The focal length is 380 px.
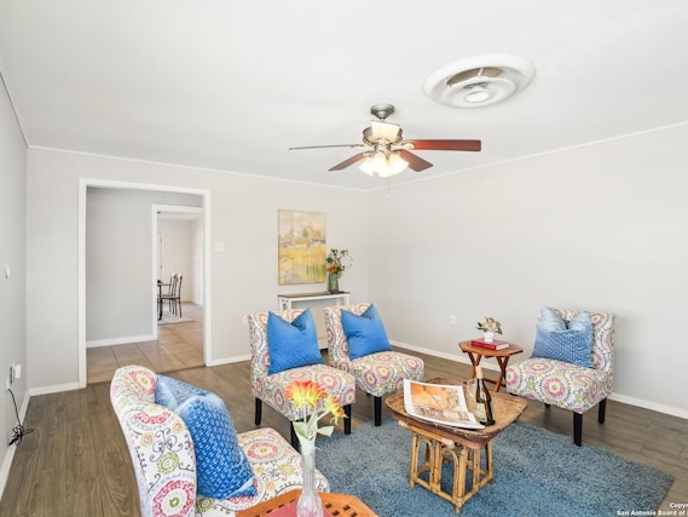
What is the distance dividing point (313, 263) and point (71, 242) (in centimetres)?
302

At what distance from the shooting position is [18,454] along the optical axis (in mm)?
2565

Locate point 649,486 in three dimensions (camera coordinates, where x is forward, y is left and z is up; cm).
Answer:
(228, -179, -133)

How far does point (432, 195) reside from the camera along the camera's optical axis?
17.2 ft

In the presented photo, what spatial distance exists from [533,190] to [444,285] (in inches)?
62.6

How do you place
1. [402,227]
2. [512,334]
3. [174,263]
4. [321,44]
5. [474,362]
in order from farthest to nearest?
1. [174,263]
2. [402,227]
3. [512,334]
4. [474,362]
5. [321,44]

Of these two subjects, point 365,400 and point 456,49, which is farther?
point 365,400

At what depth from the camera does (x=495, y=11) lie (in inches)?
68.4

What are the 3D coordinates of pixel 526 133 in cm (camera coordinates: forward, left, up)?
(345, -163, 112)

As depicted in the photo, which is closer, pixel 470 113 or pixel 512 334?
pixel 470 113

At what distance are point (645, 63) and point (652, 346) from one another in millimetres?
2456

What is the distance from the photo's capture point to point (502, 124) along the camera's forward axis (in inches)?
125

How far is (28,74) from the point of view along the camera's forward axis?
7.41ft

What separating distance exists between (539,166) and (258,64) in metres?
3.27

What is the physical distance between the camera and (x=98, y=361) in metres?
4.85

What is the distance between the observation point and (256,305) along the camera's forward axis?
203 inches

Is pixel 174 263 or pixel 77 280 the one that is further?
pixel 174 263

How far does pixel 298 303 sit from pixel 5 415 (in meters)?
3.48

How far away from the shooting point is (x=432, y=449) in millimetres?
2201

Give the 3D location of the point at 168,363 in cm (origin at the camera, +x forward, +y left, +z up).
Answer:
(476, 223, -134)

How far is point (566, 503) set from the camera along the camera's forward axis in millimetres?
2125

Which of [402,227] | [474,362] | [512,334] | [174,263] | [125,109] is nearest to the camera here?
[125,109]

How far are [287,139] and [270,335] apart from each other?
5.99 ft
